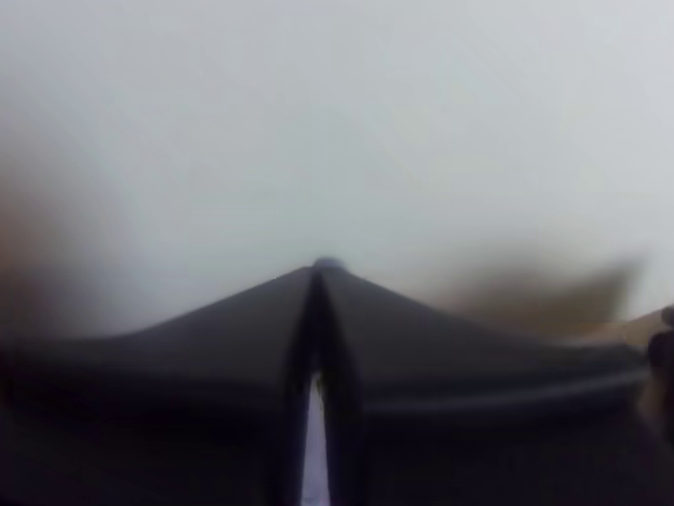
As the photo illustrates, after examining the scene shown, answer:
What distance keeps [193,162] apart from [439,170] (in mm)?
217

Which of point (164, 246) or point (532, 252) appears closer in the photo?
point (164, 246)

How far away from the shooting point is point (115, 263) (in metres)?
0.457

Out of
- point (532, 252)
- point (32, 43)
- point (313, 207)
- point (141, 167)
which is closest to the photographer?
point (32, 43)

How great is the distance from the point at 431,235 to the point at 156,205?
26.5 cm

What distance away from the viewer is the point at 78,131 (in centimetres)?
35.6

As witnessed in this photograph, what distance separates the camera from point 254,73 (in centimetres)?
33.7

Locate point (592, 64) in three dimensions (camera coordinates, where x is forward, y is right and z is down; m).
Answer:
(0.349, 0.231, -0.155)

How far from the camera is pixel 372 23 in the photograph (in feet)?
1.042

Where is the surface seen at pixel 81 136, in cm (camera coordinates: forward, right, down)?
(35.8, -22.4, -9.3)

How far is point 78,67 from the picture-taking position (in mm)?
317

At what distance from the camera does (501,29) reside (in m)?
0.325

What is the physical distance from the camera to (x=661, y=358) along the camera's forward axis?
33.7 centimetres

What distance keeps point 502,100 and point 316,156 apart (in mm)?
167

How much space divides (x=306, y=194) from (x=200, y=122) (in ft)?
0.375

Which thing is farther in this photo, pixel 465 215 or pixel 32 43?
pixel 465 215

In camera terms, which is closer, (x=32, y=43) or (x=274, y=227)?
(x=32, y=43)

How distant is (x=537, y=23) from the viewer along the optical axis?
0.323 metres

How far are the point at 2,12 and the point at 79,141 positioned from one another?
0.136 metres

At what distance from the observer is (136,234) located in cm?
43.3

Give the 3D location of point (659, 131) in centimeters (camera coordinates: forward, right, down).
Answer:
(40.1, 34.5, -10.8)

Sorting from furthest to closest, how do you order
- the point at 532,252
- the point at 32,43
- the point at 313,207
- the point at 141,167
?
the point at 532,252 → the point at 313,207 → the point at 141,167 → the point at 32,43

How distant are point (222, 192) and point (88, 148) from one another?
0.129 m
